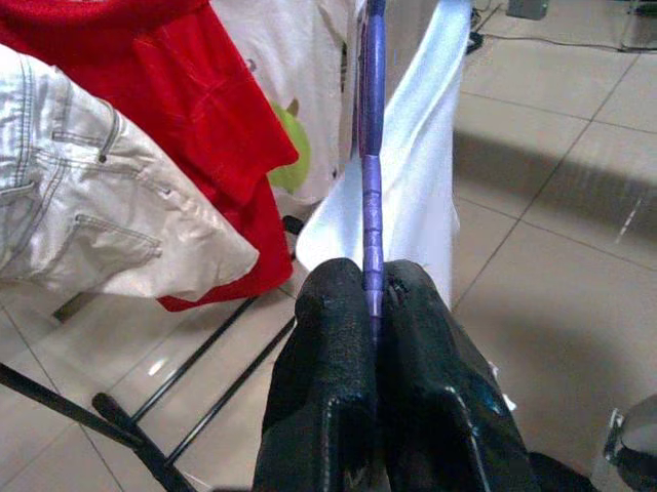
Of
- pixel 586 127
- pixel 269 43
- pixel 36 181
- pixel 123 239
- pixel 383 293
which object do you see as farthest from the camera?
pixel 586 127

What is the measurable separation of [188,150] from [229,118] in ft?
0.252

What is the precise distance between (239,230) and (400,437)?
71.0 centimetres

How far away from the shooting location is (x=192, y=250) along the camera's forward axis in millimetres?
616

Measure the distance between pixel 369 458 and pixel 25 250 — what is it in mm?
564

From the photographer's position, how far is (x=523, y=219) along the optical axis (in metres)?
1.122

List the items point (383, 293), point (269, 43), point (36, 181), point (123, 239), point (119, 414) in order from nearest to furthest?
point (383, 293)
point (36, 181)
point (123, 239)
point (269, 43)
point (119, 414)

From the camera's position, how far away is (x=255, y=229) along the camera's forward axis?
2.558ft

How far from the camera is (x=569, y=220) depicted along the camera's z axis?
1.088 metres

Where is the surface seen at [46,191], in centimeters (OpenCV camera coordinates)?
(-30.9, -6.0, 44.6)

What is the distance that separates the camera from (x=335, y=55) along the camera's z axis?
829 mm

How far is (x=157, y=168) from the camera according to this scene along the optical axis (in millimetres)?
501

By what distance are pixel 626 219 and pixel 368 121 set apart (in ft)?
3.943

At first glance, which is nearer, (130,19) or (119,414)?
(130,19)

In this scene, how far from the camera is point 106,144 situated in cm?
45.4

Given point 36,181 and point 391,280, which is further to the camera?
point 36,181

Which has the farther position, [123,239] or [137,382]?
[137,382]

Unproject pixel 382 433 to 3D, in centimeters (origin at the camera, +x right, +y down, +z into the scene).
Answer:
(0.8, 3.0, 6.6)

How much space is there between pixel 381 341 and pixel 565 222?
3.879 feet

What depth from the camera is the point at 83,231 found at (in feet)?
1.652

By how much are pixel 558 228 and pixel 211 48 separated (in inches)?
37.10

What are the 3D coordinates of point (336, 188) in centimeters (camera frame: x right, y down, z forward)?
(0.1, -1.7, 11.9)

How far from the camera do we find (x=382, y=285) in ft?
0.272
